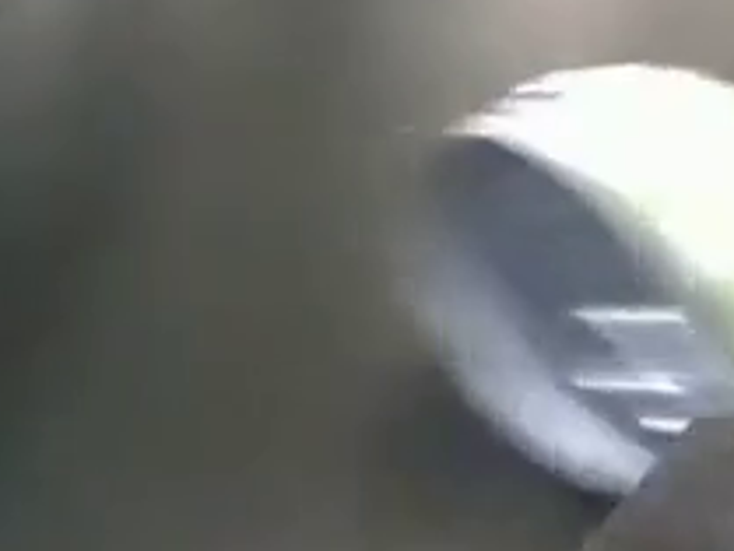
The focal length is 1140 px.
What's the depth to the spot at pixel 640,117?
20.3 centimetres.
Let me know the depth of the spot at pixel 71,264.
27.9 centimetres.
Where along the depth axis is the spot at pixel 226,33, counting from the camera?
31.9 centimetres.
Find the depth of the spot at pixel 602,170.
19.8 centimetres.
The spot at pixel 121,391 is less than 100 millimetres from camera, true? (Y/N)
N.
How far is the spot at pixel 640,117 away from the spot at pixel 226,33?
14.8 centimetres.
